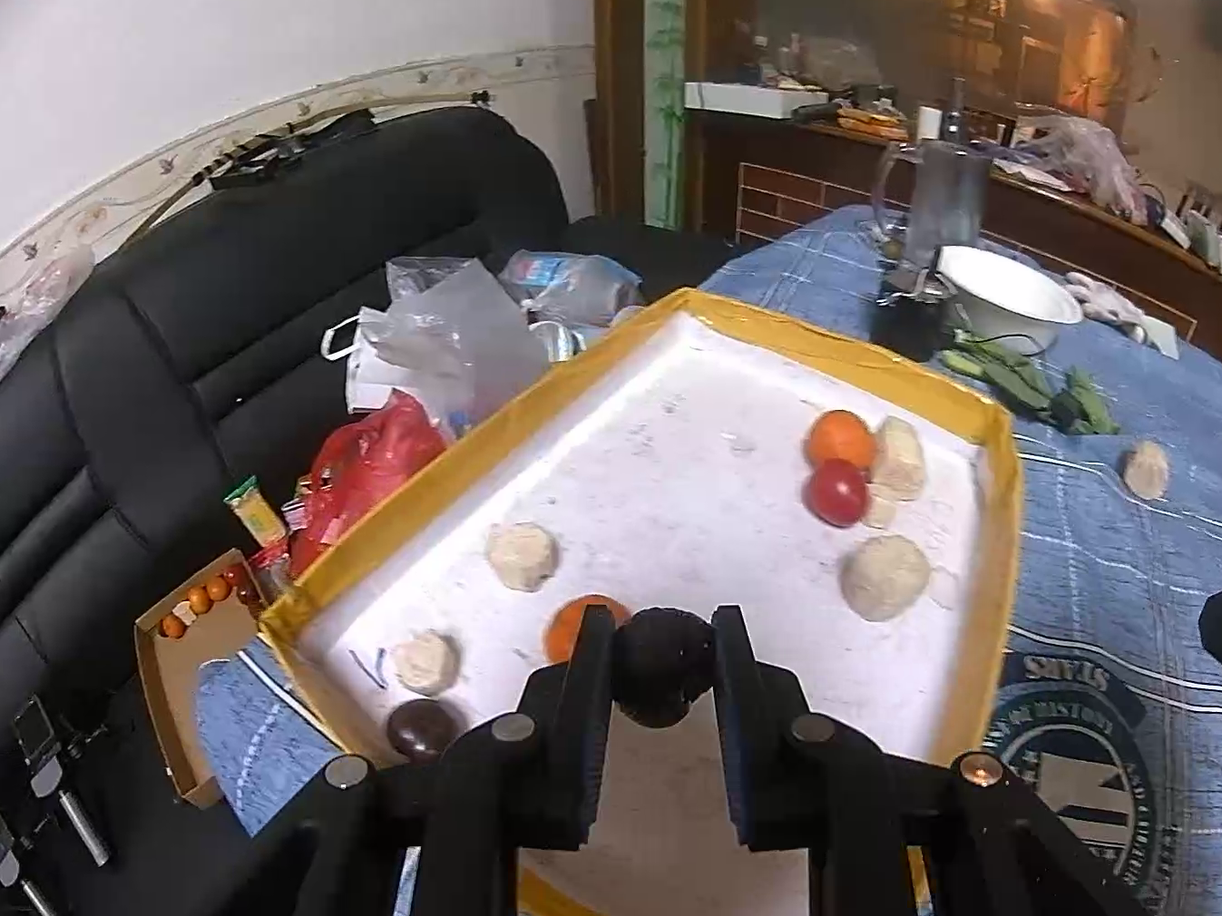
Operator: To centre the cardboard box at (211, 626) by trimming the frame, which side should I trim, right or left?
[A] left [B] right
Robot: [B]
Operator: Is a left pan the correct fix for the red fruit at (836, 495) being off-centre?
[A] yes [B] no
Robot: [B]
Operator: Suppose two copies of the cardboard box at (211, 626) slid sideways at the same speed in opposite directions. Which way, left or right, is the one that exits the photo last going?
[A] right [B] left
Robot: [A]
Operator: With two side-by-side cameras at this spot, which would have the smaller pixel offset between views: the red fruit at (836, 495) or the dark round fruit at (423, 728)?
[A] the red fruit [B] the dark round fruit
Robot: [A]
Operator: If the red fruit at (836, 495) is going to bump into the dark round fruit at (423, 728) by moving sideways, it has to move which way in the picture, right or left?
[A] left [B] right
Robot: [A]
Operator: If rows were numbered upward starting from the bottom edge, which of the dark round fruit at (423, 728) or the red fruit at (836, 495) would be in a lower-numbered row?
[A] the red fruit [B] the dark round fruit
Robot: [B]
